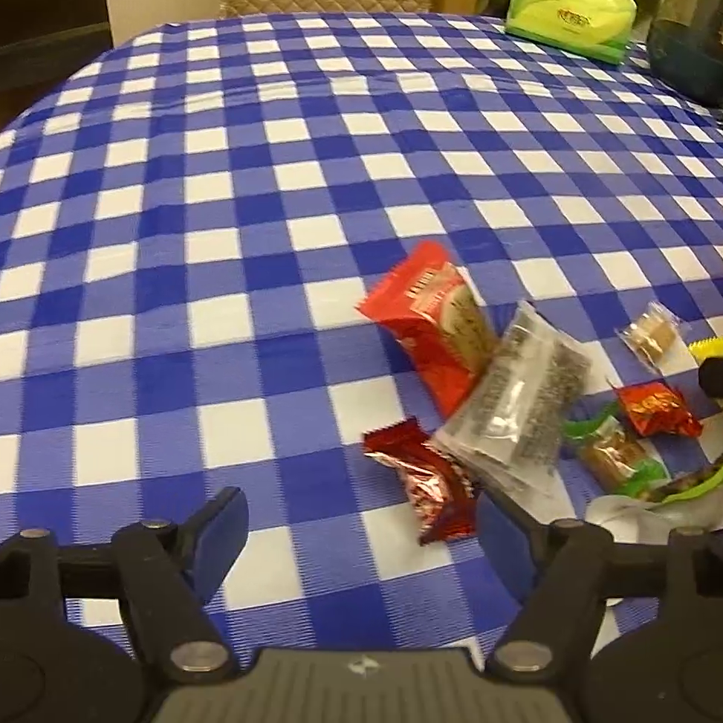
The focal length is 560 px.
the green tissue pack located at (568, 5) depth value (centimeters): 46.7
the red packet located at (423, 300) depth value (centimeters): 21.6
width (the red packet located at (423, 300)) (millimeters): 35
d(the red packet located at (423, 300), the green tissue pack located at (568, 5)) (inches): 18.7
